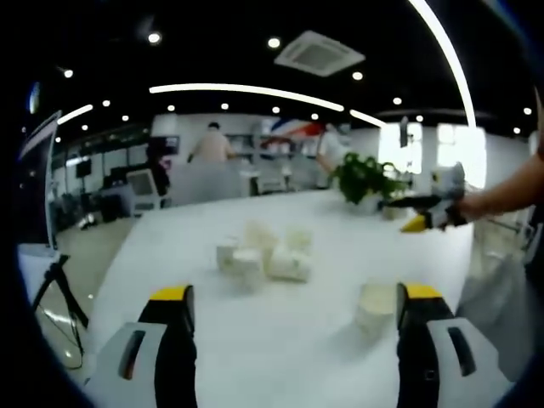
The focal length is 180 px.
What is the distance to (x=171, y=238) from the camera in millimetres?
549

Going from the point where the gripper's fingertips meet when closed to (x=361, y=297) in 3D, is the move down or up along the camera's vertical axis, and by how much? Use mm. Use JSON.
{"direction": "down", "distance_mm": 71}

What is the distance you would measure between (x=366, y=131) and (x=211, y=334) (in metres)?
6.849

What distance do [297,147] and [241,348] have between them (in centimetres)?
602.4

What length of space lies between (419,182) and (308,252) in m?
5.631

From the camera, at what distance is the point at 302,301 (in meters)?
0.316

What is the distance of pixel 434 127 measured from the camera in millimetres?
3663

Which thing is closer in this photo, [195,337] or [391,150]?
[195,337]

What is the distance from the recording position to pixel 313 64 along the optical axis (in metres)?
1.986

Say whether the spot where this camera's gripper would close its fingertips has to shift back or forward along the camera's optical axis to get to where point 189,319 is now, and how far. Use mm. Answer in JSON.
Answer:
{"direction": "back", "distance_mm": 48}

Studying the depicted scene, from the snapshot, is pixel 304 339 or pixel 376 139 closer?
pixel 304 339

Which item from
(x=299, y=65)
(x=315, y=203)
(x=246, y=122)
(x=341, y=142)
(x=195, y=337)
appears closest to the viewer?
(x=195, y=337)

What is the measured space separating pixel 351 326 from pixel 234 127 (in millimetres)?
5490

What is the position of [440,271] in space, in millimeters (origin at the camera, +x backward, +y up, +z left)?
(-350, -174, -416)

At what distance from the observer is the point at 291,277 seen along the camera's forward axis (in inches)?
15.41

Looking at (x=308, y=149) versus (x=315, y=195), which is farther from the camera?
(x=308, y=149)

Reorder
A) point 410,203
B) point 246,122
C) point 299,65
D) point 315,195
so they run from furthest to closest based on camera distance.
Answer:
point 246,122 > point 299,65 > point 315,195 > point 410,203

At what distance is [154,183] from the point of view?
5.140ft

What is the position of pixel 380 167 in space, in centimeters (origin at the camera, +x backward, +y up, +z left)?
(-77.0, 19.8, -42.6)

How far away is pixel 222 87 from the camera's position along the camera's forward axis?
281.2 centimetres

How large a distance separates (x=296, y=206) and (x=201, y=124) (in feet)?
15.523

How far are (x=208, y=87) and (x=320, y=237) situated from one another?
3662 millimetres

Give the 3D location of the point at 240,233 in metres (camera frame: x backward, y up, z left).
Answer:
(-0.633, -0.088, 0.181)

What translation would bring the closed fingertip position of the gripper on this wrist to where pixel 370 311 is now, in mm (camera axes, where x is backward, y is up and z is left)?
(-66, -82, -105)

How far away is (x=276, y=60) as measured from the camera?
1936 mm

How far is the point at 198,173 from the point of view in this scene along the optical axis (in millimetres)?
1042

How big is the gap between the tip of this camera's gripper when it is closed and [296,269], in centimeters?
24.6
